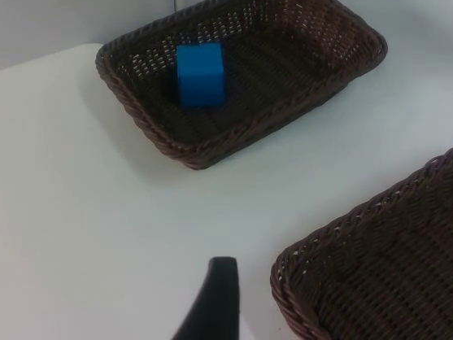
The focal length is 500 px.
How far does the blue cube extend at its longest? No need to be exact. 7 cm.
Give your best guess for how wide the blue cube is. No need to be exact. 5 cm.
